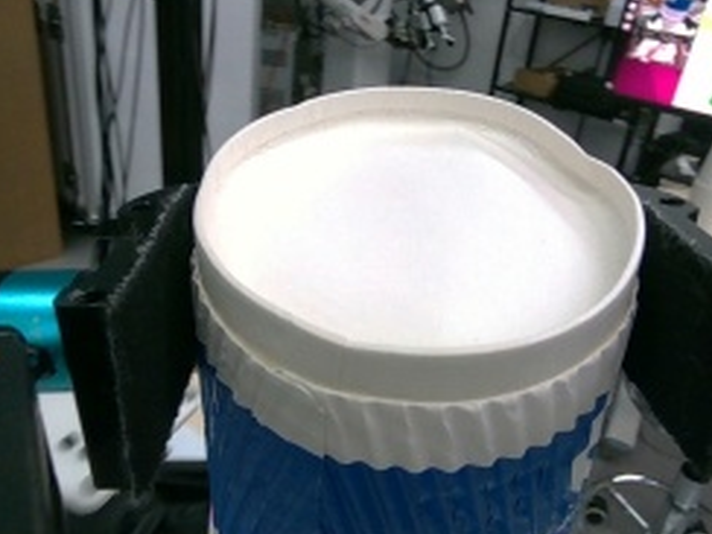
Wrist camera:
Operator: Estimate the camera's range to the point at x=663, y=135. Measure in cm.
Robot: 185.9 centimeters.
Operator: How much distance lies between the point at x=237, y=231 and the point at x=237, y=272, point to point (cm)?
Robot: 0.8 centimeters.
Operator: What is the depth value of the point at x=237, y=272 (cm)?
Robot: 8.1 centimeters.
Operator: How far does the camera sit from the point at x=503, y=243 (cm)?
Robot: 9.0 centimeters.
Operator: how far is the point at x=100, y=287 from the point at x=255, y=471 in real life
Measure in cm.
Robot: 3.1 centimeters.
